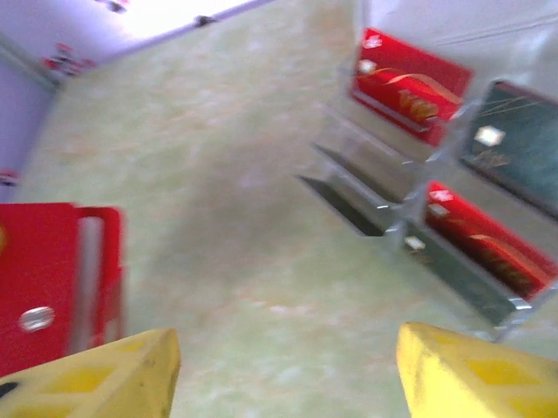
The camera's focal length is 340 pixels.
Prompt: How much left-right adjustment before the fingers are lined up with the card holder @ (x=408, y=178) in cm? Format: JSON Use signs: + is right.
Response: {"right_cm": 9.1}

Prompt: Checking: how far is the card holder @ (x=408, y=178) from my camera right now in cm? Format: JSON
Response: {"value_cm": 24.8}

